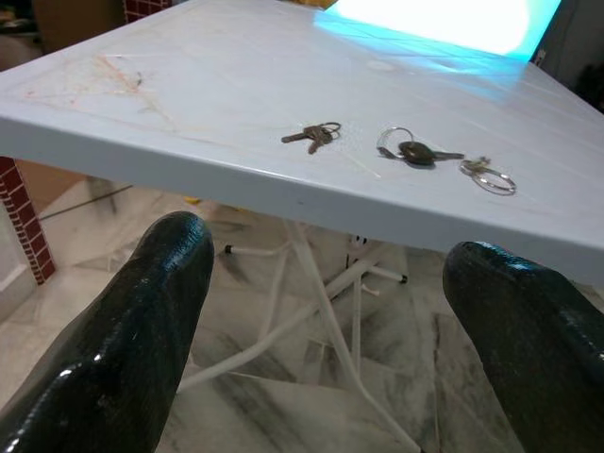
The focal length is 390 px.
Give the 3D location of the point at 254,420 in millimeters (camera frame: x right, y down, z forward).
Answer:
(-118, 429, 859)

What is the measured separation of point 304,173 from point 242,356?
644 mm

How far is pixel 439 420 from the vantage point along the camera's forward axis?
933 mm

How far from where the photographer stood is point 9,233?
0.907 metres

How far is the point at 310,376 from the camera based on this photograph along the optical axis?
3.126ft

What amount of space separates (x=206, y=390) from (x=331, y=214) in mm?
727

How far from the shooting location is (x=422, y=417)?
36.52 inches

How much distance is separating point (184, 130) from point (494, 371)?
326 mm

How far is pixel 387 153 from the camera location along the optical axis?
1.231ft

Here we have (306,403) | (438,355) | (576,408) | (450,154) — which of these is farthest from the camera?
(438,355)

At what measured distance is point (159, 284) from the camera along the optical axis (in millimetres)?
70

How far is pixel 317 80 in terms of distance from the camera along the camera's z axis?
0.508 m

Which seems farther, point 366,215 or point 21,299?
point 21,299

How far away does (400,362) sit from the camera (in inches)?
40.76

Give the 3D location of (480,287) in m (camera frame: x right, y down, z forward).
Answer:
(0.040, 0.013, 0.088)

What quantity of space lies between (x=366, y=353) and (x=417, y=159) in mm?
783

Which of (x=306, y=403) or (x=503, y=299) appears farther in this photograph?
(x=306, y=403)

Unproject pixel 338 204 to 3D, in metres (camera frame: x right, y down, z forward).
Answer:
(0.026, -0.020, 0.321)

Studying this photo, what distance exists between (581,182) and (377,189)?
0.247 m

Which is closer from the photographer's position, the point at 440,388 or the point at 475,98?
the point at 475,98

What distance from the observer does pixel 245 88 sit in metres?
0.444

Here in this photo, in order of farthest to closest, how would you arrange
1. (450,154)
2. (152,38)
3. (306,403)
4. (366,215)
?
(306,403) → (152,38) → (450,154) → (366,215)

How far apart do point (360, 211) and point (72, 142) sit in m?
0.249
